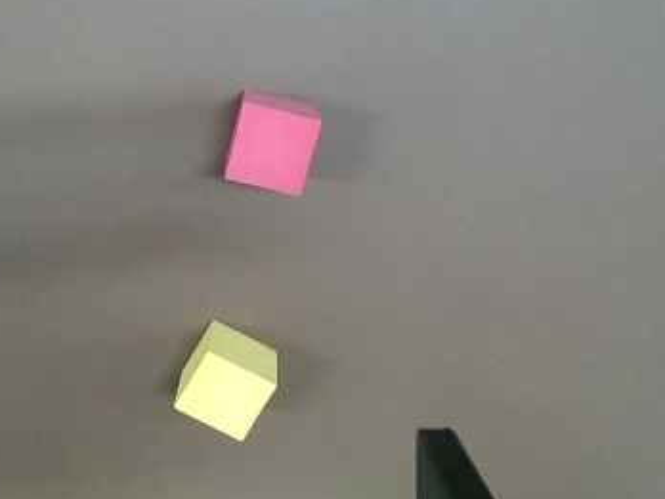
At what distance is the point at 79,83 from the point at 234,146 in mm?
144

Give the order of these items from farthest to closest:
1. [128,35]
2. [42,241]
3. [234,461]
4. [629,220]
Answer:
[234,461]
[629,220]
[42,241]
[128,35]

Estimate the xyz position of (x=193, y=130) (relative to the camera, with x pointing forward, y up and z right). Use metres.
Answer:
(0.584, 0.096, -0.112)

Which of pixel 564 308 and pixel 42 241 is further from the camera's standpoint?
pixel 564 308

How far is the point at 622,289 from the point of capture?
0.664m

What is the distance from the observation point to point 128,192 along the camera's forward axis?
596 mm

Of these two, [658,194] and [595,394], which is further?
[595,394]

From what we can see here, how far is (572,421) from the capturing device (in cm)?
70.4

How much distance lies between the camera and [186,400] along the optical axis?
0.602 m

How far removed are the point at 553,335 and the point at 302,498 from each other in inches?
10.62

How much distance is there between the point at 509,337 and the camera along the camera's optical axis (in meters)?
0.670

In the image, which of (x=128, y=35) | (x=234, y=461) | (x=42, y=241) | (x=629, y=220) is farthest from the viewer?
(x=234, y=461)

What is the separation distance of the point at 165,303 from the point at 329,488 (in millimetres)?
234

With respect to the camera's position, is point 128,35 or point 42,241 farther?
point 42,241

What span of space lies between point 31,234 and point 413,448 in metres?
0.388

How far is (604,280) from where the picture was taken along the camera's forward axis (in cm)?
65.9

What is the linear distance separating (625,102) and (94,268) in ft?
1.492

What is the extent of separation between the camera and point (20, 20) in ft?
1.773

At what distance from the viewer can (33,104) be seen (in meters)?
0.564

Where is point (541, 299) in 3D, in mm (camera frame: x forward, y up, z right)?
(660, -40, 176)

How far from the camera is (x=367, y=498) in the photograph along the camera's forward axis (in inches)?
28.10

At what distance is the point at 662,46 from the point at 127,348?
504mm

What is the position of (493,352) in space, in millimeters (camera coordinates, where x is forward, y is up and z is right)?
(674, -88, 138)
